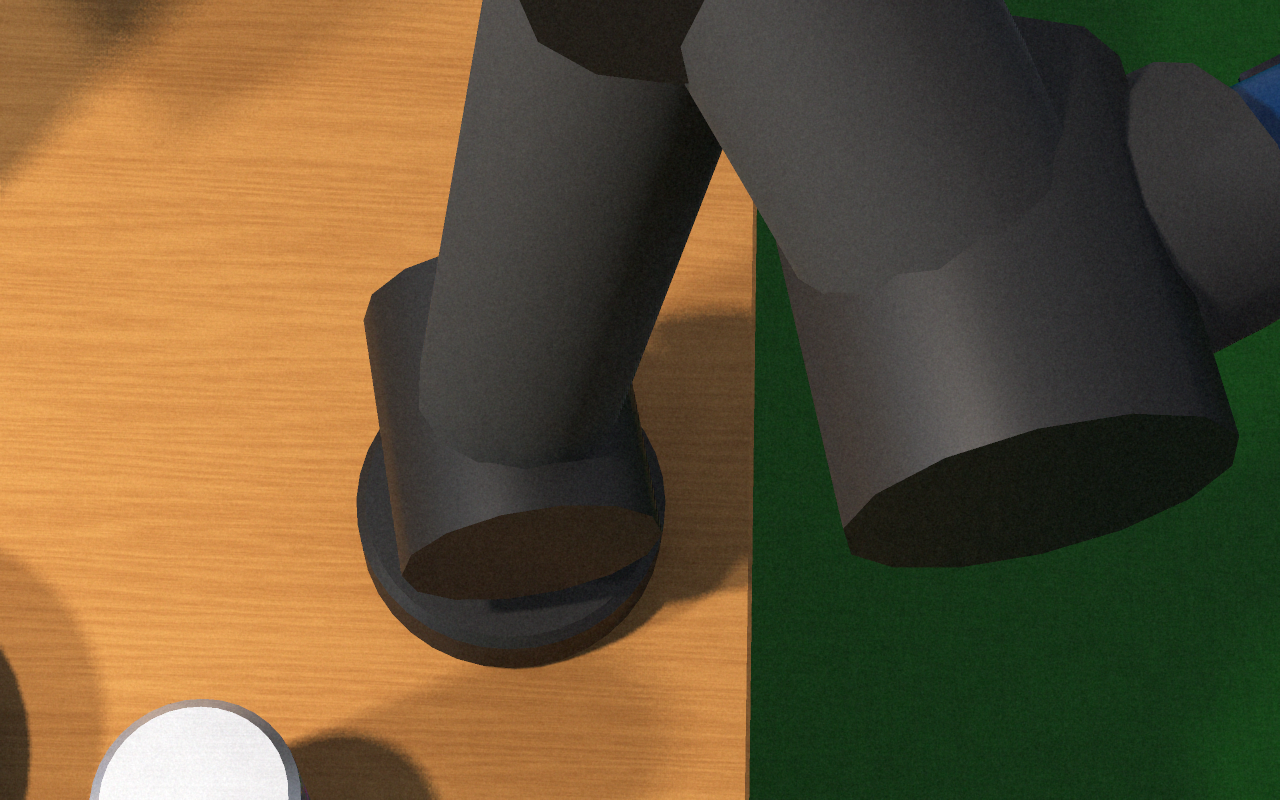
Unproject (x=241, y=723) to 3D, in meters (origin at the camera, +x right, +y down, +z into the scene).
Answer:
(-0.142, 0.115, 0.764)

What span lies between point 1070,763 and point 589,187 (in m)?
1.28

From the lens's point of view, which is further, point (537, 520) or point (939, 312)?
point (537, 520)

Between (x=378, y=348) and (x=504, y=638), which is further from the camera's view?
(x=504, y=638)

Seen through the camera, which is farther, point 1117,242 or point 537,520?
point 537,520

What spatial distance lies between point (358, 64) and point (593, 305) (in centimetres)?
39.9

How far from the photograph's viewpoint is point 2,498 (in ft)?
2.98

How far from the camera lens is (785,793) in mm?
1730

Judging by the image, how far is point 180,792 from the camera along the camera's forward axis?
0.75m

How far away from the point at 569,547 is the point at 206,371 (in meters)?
0.23

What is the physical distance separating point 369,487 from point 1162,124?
0.44 m

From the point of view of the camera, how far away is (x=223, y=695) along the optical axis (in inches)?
34.64

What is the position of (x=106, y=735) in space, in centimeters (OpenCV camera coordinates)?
(-21.7, 13.6, 87.1)

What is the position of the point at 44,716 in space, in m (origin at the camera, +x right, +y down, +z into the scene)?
(-0.242, 0.129, 0.873)

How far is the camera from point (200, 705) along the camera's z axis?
767mm

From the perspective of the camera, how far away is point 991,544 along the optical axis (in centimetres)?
54.6

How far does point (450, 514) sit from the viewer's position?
755 mm

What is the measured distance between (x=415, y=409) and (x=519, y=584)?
88 mm

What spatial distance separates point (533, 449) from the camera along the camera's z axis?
739 mm

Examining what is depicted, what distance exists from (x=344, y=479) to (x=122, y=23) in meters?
0.25

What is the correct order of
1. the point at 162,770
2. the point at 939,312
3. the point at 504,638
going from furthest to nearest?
the point at 504,638
the point at 162,770
the point at 939,312

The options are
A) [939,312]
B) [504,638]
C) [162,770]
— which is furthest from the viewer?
[504,638]

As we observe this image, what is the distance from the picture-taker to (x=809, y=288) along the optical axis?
52.3 centimetres
